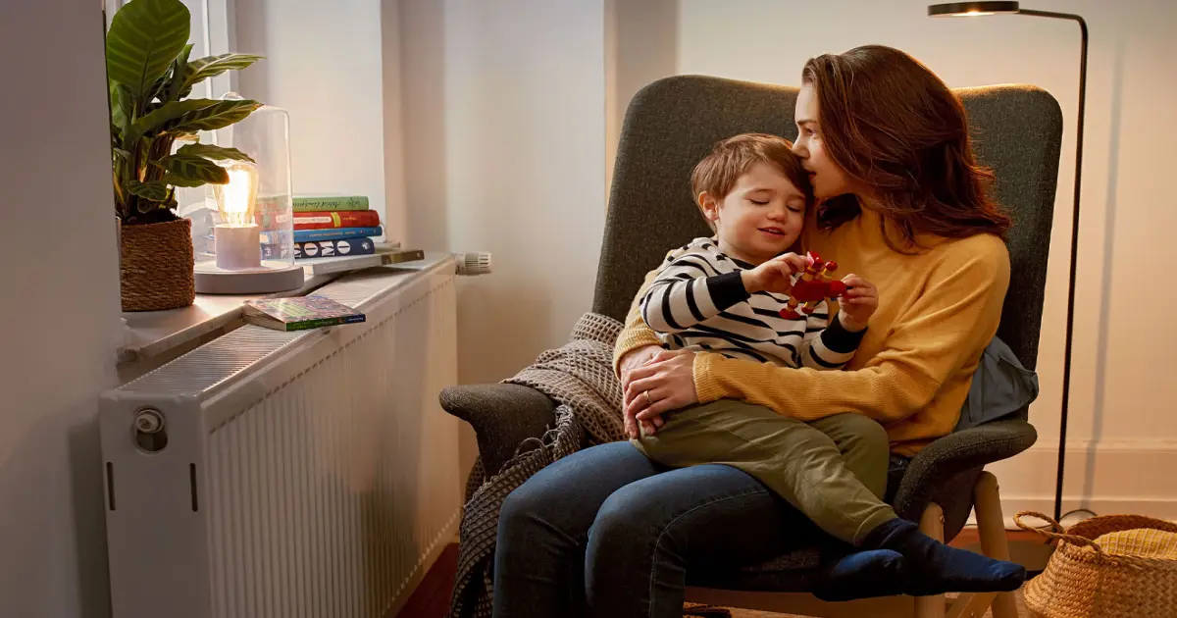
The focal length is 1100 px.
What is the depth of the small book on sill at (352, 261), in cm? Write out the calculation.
Opposite edges: (303, 268), (423, 251)
Actual size: about 22.5 cm
Apparent size = sqrt((423 - 303)^2 + (268 - 251)^2) = 121 px
Depth = focal length * actual size / apparent size = 1100 * 22.5 / 121 = 204.5 cm
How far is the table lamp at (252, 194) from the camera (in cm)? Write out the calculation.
Opposite edges: (262, 105), (279, 292)
Actual size: about 32.7 cm
Apparent size = sqrt((279 - 262)^2 + (292 - 105)^2) = 188 px
Depth = focal length * actual size / apparent size = 1100 * 32.7 / 188 = 191.3 cm
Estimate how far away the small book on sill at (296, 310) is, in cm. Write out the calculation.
Opposite edges: (246, 318), (356, 309)
Actual size: about 15.4 cm
Apparent size = sqrt((356 - 246)^2 + (318 - 309)^2) = 110 px
Depth = focal length * actual size / apparent size = 1100 * 15.4 / 110 = 154.0 cm
